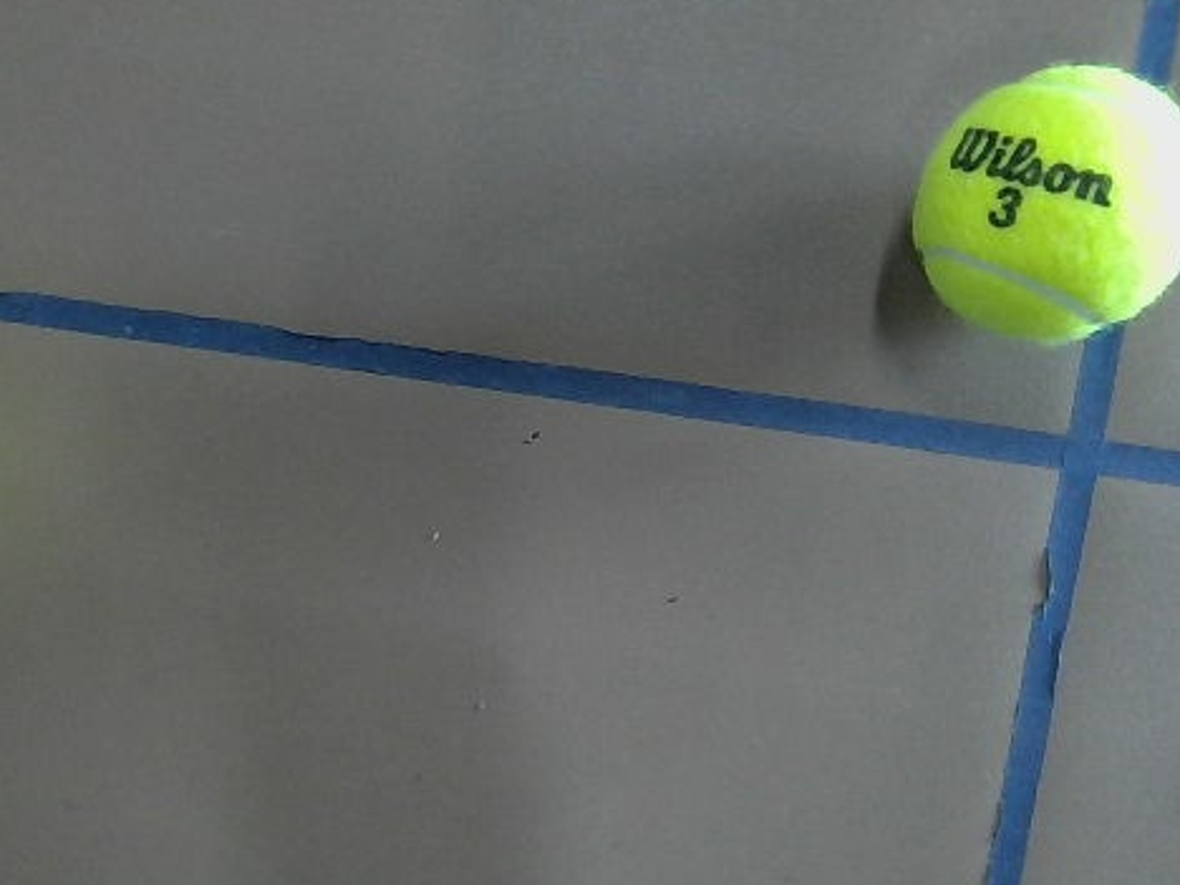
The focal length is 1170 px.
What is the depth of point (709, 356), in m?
0.348
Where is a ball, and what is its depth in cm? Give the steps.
Location: (1062, 195)
Edge pixels: (1011, 85), (1111, 322)
Size in the image = sqrt((1111 - 1011)^2 + (322 - 85)^2) = 257 px
Real size: about 6.4 cm
Distance from the camera = focal length * real size / size in the image = 1170 * 6.4 / 257 = 29.1 cm
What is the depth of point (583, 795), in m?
0.359
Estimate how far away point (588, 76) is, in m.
0.346
